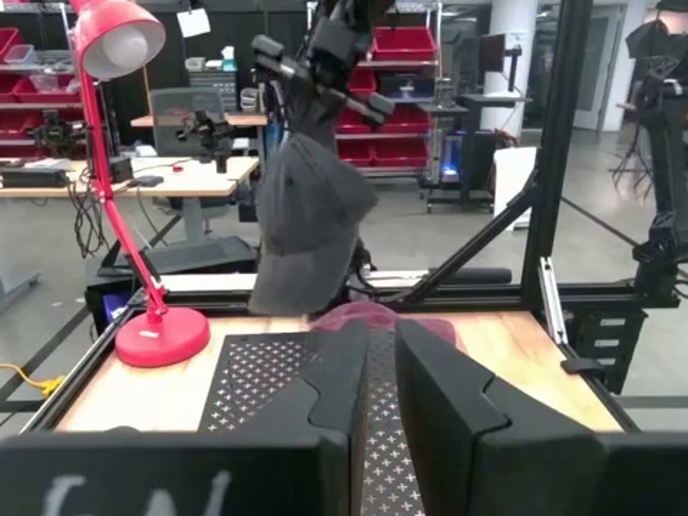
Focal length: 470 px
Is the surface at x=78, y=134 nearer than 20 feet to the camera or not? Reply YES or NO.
YES.
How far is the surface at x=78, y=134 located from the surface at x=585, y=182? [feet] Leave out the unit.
15.2
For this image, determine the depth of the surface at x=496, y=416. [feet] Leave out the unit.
0.2
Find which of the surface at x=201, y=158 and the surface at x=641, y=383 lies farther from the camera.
surface at x=201, y=158
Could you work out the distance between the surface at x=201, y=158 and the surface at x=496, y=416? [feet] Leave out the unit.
8.3
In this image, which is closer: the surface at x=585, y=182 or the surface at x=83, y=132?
surface at x=83, y=132
